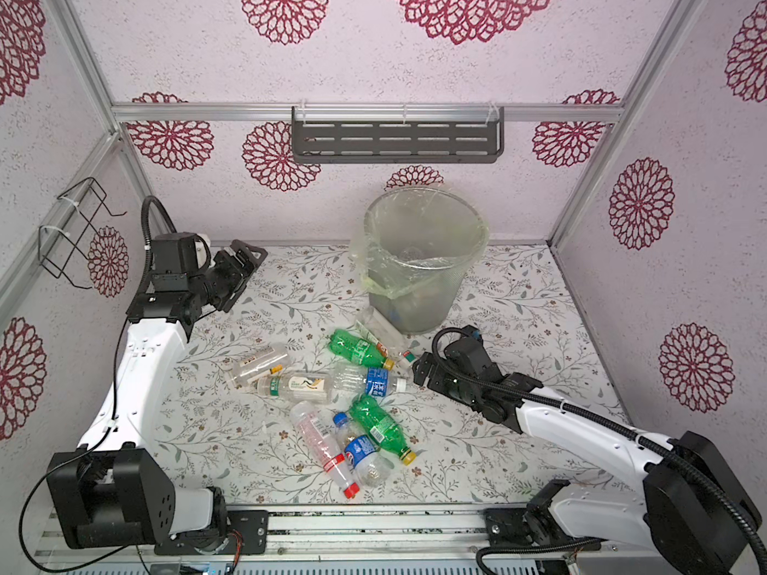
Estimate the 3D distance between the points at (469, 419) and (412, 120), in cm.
69.1
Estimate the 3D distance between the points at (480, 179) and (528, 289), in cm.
33.5
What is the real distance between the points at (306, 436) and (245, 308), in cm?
40.9
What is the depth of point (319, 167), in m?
1.088
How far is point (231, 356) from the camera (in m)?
0.994
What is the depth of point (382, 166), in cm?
108.7
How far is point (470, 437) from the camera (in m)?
0.869
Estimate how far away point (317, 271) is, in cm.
117.0
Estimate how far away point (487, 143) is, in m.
0.957
